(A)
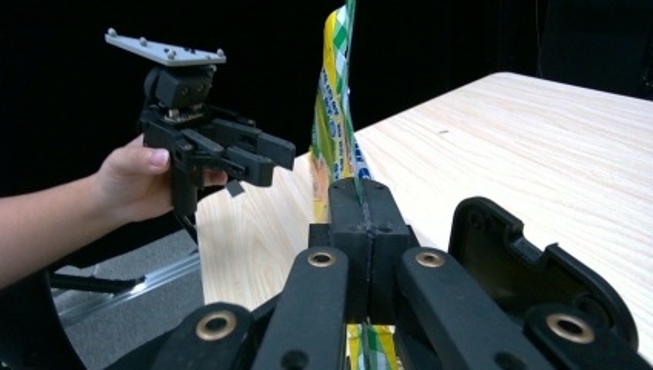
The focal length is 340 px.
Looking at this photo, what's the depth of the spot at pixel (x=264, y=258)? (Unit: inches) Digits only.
14.8
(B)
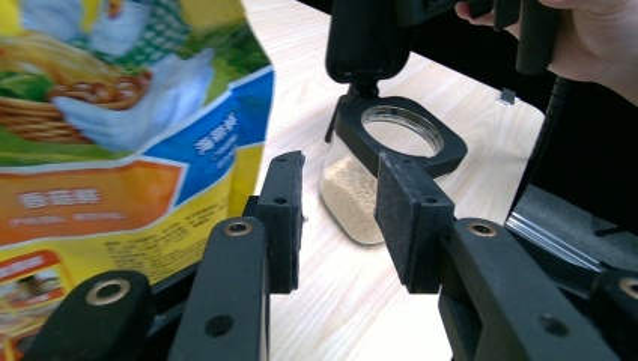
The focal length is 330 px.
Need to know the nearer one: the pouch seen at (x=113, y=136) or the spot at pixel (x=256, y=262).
spot at pixel (x=256, y=262)
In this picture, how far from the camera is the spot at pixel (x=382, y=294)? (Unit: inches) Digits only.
8.7
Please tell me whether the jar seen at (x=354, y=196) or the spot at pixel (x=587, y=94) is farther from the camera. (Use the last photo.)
spot at pixel (x=587, y=94)
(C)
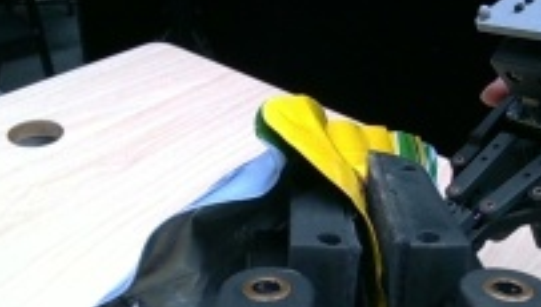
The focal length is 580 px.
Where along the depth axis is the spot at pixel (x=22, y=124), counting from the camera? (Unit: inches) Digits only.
23.0
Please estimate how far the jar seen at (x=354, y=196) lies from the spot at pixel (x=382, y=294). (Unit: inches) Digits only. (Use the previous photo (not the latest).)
2.7
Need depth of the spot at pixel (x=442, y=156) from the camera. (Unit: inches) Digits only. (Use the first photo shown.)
17.5
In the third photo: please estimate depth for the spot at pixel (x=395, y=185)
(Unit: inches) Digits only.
4.0
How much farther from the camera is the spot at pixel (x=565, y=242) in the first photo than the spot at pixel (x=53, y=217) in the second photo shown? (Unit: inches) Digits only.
7.7
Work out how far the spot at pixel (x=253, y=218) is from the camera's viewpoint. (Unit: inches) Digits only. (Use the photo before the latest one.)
3.0
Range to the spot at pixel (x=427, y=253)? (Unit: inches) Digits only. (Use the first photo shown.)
2.9
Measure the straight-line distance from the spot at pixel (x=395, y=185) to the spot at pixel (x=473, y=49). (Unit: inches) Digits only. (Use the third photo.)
45.0
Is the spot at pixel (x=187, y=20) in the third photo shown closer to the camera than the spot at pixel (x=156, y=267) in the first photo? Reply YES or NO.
NO
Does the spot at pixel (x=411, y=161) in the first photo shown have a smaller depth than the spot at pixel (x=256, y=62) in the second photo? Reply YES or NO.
NO
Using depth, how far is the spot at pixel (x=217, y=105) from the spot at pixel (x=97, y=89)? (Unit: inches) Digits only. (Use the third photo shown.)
5.2
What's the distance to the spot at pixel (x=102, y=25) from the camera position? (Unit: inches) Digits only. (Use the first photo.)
34.0
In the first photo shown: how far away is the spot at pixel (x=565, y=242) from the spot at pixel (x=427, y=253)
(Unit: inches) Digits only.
11.5
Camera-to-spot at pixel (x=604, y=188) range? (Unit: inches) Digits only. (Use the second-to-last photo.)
46.5
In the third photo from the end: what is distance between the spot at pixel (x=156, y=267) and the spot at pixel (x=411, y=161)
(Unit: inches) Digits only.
49.8
